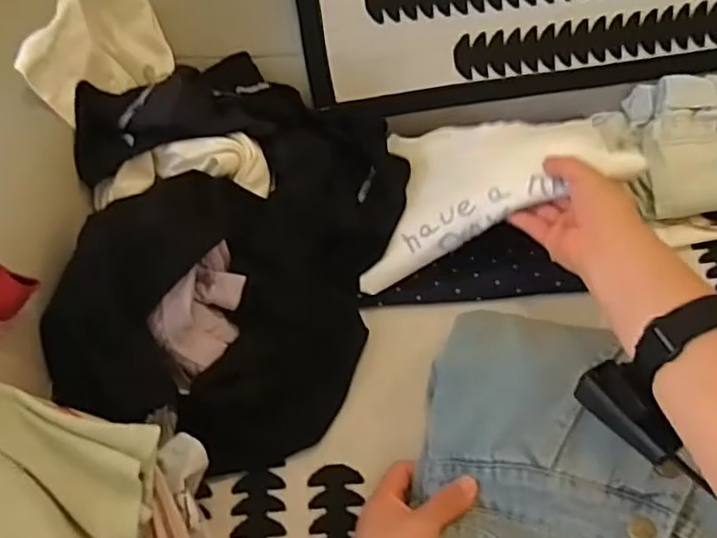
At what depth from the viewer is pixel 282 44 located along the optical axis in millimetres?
664

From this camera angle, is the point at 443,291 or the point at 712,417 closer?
the point at 712,417

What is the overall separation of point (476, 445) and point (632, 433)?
0.106m

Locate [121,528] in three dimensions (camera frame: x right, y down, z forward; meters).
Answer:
(-0.155, 0.169, 0.409)

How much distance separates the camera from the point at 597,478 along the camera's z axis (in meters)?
0.432

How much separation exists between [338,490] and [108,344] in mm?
208

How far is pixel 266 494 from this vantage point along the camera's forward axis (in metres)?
0.497

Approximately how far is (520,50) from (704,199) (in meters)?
0.241

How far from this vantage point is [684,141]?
0.610 metres

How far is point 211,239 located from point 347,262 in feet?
0.423

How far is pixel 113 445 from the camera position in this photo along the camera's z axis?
403mm

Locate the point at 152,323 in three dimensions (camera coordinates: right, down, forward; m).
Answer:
(-0.158, 0.042, 0.481)

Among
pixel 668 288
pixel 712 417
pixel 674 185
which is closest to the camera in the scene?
pixel 712 417

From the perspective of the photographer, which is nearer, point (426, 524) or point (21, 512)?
point (21, 512)

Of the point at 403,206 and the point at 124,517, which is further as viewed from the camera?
the point at 403,206

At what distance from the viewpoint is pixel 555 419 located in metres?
0.447

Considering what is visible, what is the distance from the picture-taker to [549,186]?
507mm

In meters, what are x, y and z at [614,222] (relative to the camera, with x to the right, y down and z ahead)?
(0.178, -0.032, 0.435)

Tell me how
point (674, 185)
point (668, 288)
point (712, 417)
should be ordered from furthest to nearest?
1. point (674, 185)
2. point (668, 288)
3. point (712, 417)

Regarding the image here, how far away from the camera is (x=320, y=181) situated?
0.576 metres

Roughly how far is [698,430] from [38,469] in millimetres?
386

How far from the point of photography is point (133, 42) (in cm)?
62.3

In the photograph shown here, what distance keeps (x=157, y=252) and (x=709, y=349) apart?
0.371 m
